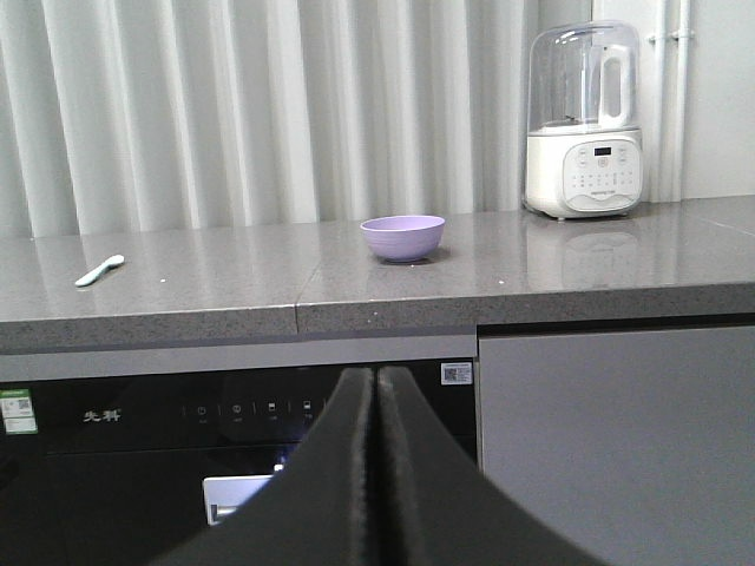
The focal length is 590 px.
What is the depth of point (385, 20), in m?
1.25
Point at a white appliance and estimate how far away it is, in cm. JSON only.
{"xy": [583, 136], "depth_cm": 108.2}
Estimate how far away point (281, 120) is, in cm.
131.6
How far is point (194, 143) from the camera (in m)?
1.31
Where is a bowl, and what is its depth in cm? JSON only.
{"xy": [396, 238], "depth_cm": 85.2}
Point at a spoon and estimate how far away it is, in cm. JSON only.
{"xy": [113, 262], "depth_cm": 98.9}
